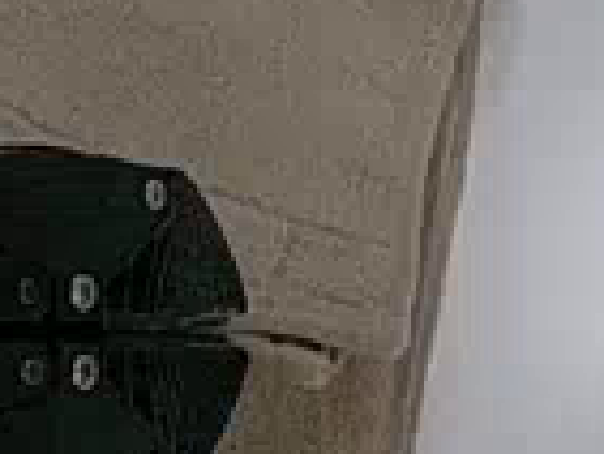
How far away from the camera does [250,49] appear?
1.031 ft

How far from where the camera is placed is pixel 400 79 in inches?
12.83

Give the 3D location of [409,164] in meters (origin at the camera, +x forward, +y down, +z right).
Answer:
(0.311, -0.020, 0.035)

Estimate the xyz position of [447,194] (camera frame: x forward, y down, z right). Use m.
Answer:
(0.325, -0.011, 0.050)

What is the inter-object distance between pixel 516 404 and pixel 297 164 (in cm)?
10.6

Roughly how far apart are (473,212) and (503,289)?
0.031 metres

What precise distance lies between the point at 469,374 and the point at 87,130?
13.5 centimetres

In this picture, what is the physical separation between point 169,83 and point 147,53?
0.037ft

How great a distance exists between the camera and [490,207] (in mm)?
338

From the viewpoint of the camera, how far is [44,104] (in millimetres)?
290

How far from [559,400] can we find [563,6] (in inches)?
7.13

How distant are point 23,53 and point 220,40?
0.055 metres

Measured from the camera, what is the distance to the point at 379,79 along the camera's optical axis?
32.3 cm

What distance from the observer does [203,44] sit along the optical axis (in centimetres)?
31.1

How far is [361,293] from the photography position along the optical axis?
0.284 m

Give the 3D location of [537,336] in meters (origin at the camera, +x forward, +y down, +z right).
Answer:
(0.319, 0.038, 0.082)

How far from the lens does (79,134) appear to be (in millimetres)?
289

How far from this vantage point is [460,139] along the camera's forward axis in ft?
1.110
